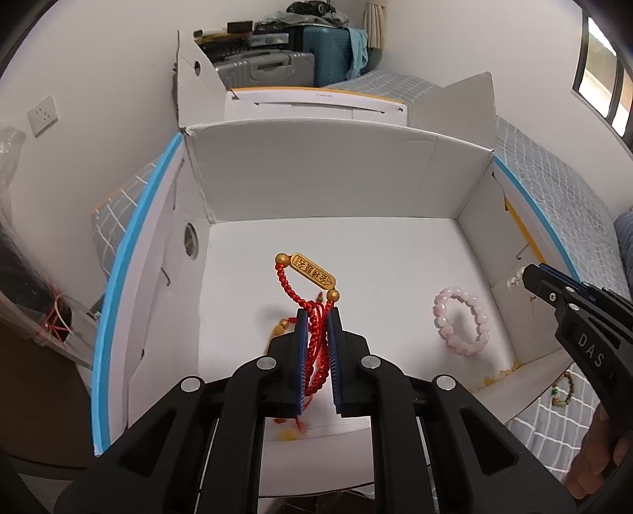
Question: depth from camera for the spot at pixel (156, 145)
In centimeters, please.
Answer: 62.6 cm

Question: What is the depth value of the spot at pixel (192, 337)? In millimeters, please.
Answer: 173 mm

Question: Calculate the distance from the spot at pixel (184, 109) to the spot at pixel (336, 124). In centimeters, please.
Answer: 13.6 cm

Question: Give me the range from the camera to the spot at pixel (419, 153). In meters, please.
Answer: 0.212 m

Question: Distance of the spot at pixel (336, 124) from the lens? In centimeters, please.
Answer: 18.3 cm

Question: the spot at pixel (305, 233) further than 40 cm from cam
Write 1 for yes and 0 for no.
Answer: 0

